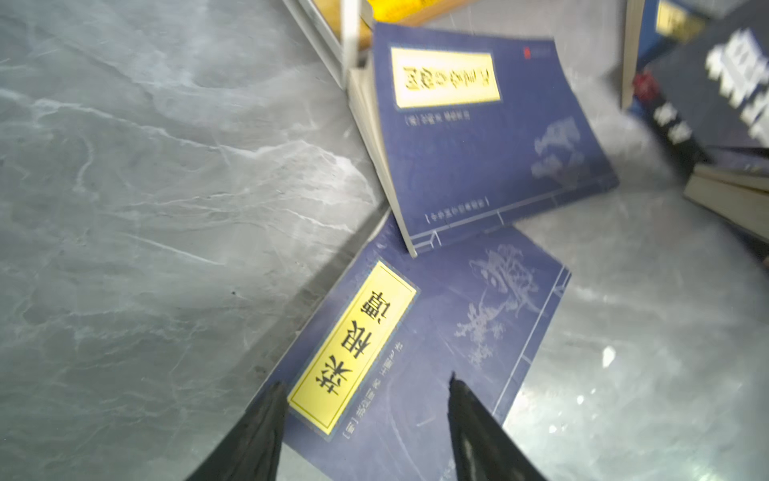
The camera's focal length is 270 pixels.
Hooking the white plant drawing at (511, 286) and towing it leftward across the picture would take it which way, toward the centre or away from the centre?
Toward the centre
If the navy paperback book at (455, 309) slid a bit rightward in the camera's view, would the room between it and the gripper become larger or smaller?
Larger
Turned upside down by a half turn, would the image show the white plant drawing in its right half?
No
